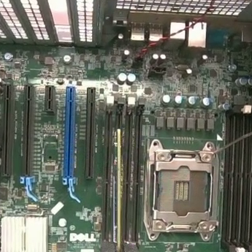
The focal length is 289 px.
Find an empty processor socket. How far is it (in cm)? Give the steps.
Location: (179, 192)
Endpoints: (180, 232), (181, 150)
Apparent span = √((181 − 180)² + (232 − 150)²) = 82 px
Actual span ≈ 8.3 cm
Depth = focal length × actual span / apparent span = 289 × 8.3 / 82 = 29.3 cm
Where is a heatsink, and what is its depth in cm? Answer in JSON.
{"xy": [25, 237], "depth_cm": 28.3}
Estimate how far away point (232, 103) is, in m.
0.297
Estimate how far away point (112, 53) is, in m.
0.292
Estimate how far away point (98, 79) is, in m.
0.291
